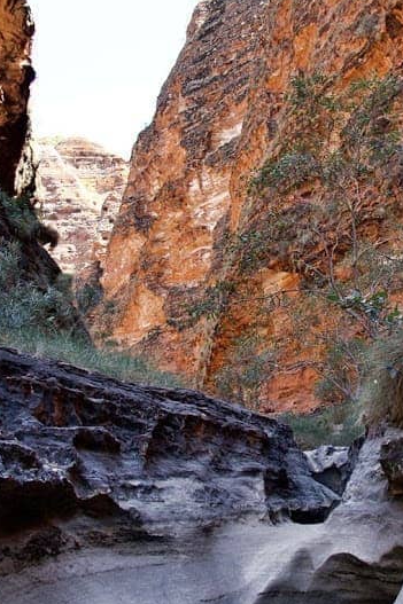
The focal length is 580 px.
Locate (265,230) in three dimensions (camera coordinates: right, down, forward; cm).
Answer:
(173, -192, 1543)

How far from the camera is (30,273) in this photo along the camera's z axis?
11.1 m

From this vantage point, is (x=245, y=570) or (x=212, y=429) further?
(x=212, y=429)

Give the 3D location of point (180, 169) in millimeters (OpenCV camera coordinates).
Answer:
(-1150, -7539, 32620)

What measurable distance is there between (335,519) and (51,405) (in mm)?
2821

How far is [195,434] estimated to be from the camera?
595 centimetres

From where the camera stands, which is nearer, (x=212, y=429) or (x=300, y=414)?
(x=212, y=429)

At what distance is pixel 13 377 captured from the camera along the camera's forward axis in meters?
4.74

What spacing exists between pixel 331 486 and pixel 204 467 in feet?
10.5

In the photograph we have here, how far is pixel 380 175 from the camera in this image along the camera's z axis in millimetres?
13644

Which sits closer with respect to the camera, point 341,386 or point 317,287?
point 341,386

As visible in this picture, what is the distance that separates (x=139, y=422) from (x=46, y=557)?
5.45ft

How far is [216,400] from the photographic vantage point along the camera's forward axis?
23.3 ft

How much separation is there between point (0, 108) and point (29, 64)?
5.46 feet

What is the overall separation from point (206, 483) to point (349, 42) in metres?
15.7

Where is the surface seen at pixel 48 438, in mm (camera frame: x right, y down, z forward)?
(-1150, 1029, 4515)

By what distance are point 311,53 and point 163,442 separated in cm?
1837

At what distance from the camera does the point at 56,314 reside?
34.0 ft

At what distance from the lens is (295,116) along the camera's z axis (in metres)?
15.5

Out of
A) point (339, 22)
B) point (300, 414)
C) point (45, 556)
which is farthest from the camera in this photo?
point (339, 22)

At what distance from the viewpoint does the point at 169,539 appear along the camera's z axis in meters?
4.66

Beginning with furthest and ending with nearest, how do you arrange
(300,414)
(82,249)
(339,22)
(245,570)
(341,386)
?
(82,249) > (339,22) > (300,414) > (341,386) > (245,570)

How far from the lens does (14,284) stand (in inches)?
371
